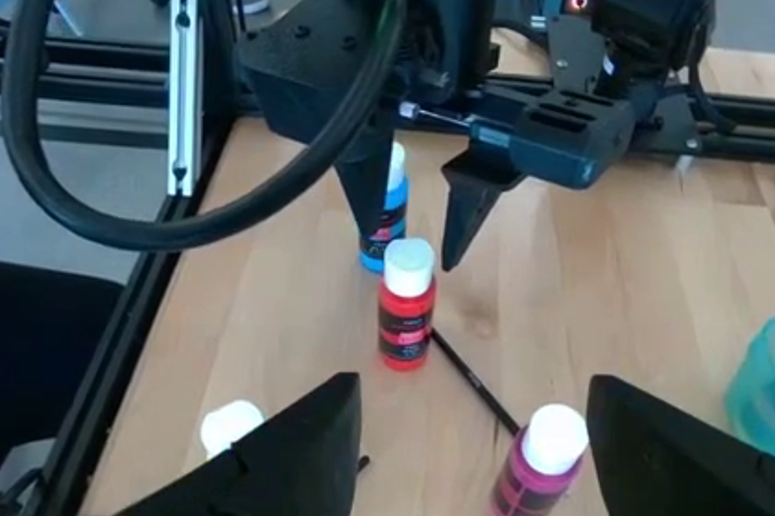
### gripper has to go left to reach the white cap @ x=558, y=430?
no

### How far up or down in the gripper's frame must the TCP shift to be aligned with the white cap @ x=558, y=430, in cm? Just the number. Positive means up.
-9.4

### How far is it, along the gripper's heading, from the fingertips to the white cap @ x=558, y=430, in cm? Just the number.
13.5

